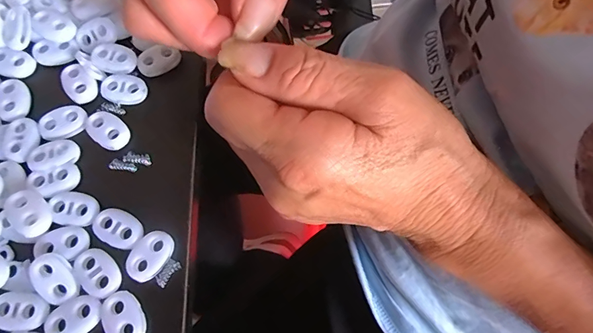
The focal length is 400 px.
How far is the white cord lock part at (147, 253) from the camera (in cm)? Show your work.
Edge pixels: (167, 233), (131, 278)
True size ≈ 2.5 cm
Size in the image = √((167 − 131)² + (278 − 233)²) = 58 px
Depth = focal length × true size / size in the image = 400 × 2.5 / 58 = 17.2 cm
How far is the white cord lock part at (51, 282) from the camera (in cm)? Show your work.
Edge pixels: (41, 255), (65, 302)
True size ≈ 2.2 cm
Size in the image = √((65 − 41)² + (302 − 255)²) = 53 px
Depth = focal length × true size / size in the image = 400 × 2.2 / 53 = 16.6 cm
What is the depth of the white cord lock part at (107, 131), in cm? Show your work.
Edge pixels: (92, 114), (124, 146)
True size ≈ 2.2 cm
Size in the image = √((124 − 92)² + (146 − 114)²) = 45 px
Depth = focal length × true size / size in the image = 400 × 2.2 / 45 = 19.6 cm
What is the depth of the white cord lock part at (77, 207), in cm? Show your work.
Edge pixels: (50, 206), (99, 206)
True size ≈ 2.2 cm
Size in the image = 99 − 50 = 49 px
Depth = focal length × true size / size in the image = 400 × 2.2 / 49 = 18.0 cm
